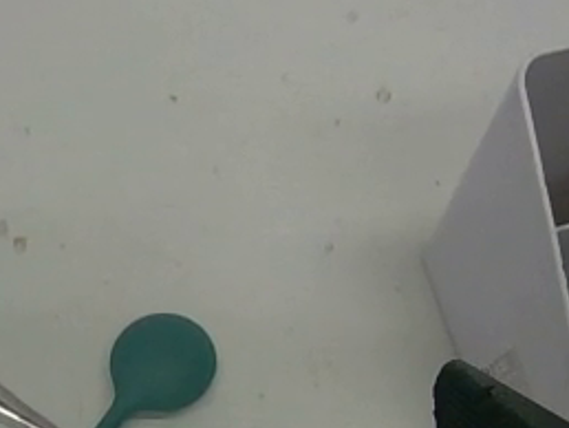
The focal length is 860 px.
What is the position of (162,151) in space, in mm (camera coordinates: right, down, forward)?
(-57, -28, 393)

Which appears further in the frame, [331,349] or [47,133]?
[47,133]

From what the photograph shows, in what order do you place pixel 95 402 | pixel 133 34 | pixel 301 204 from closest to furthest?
pixel 95 402, pixel 301 204, pixel 133 34

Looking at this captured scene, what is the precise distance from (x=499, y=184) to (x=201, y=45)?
0.611 feet

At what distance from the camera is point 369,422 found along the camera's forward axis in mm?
347

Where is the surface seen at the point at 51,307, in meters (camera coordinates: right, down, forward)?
(-0.099, 0.040, 0.356)

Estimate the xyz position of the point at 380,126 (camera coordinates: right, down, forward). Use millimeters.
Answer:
(43, -40, 408)

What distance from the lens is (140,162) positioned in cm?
39.0

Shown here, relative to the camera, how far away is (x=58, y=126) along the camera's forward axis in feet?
1.29

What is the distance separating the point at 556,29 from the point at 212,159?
184 mm

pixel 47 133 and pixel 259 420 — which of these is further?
pixel 47 133

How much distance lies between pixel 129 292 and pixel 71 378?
0.144 ft

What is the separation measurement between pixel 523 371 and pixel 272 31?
0.692 feet

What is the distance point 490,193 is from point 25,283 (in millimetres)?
194

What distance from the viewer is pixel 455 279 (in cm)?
34.6

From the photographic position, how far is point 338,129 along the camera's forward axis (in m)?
0.41

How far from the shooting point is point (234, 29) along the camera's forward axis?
42.6cm

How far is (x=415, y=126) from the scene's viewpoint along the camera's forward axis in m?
0.41

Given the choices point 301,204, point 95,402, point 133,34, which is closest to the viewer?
point 95,402

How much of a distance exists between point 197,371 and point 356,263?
8.5cm

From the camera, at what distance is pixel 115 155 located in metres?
0.39

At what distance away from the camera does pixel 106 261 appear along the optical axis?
1.207 feet

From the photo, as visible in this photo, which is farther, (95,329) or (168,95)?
(168,95)
